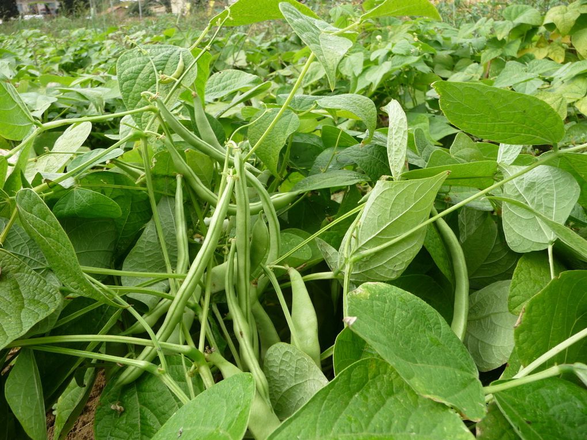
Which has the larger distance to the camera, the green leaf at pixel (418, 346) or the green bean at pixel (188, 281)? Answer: The green bean.
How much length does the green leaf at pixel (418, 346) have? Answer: 8.6 centimeters.
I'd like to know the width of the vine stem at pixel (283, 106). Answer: 0.4 centimeters.
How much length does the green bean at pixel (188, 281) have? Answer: 13.3 centimeters.
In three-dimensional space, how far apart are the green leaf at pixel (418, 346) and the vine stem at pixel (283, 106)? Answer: 20.5 centimeters.
